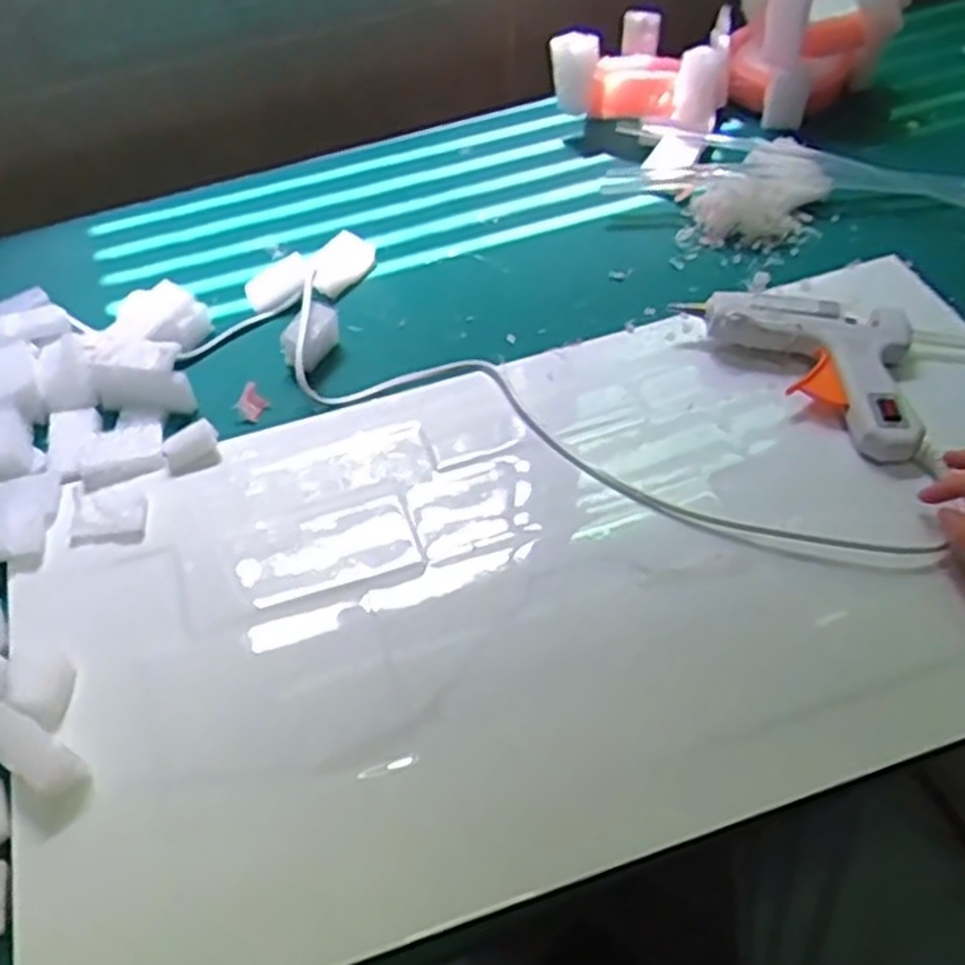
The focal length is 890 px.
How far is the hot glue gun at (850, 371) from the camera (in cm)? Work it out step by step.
Edge pixels: (713, 294), (919, 452)
Real span ≈ 15.7 cm
Span in the image = √((919 − 713)² + (452 − 294)²) = 260 px
Distance = focal length × real span / span in the image = 890 × 15.7 / 260 = 53.7 cm
